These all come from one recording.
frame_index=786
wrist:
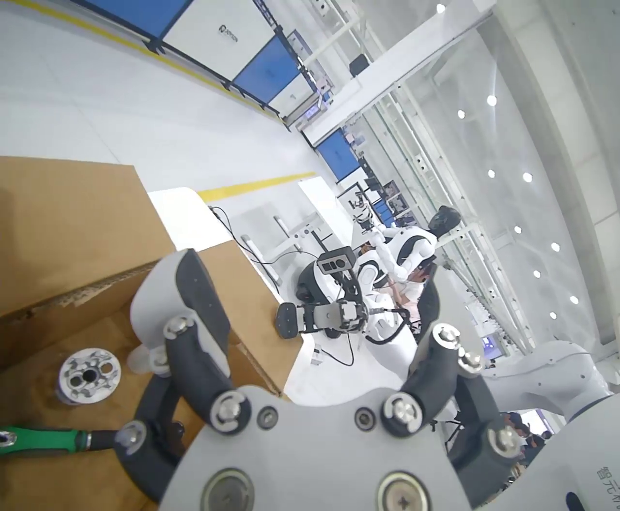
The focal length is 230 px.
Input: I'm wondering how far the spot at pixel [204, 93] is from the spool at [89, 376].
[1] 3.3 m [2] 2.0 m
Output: 1
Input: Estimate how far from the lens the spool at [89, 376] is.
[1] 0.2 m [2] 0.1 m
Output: 1
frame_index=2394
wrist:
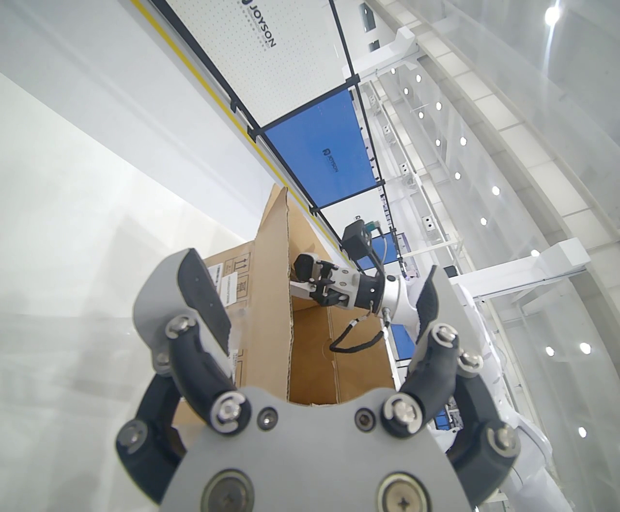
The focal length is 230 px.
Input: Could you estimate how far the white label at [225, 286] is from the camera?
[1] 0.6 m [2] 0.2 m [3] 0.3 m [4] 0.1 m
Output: 3
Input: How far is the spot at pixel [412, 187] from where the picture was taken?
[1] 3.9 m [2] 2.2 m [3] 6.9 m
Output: 3
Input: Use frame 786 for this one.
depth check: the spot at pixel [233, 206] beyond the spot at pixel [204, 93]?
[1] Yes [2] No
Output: 2
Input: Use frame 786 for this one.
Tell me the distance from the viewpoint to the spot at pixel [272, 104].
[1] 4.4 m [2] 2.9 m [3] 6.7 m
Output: 1
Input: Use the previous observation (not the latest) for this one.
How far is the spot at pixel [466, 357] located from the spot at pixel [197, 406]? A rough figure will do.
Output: 0.1 m
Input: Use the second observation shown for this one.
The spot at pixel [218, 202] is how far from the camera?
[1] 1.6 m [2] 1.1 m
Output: 1
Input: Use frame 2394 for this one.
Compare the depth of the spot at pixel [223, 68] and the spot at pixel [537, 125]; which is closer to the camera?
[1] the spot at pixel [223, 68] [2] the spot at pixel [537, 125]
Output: 1
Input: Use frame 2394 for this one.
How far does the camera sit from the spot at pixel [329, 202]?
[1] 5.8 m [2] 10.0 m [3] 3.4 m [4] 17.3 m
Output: 3
